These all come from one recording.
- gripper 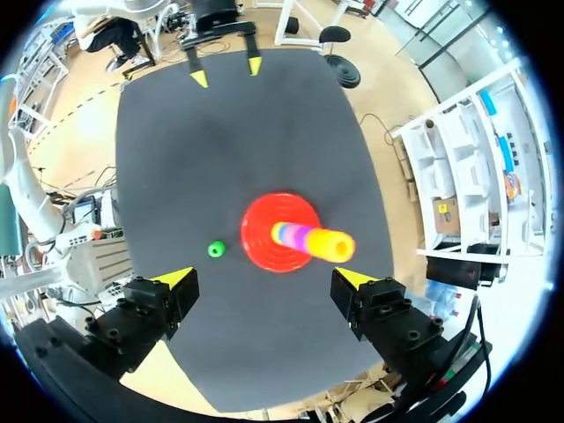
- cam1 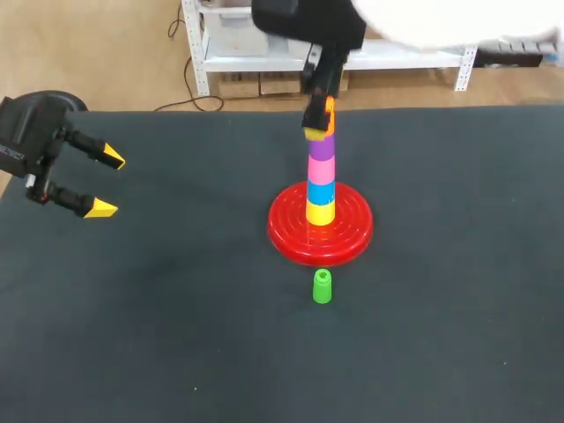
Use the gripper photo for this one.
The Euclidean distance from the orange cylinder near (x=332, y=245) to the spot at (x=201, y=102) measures 44 centimeters.
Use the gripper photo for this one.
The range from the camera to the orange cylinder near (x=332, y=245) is 19 centimeters.
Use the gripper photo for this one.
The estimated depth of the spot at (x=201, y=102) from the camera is 40 centimeters.
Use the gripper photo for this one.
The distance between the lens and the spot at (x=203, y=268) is 37 centimeters.
